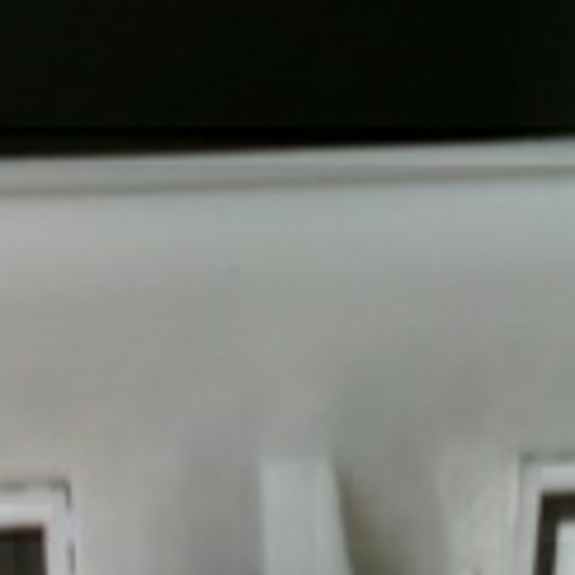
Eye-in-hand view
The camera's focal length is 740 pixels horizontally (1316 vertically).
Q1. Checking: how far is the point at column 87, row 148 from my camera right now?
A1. 13.1 cm

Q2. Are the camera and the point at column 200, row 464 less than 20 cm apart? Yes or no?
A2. yes

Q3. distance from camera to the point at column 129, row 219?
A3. 9.6 cm

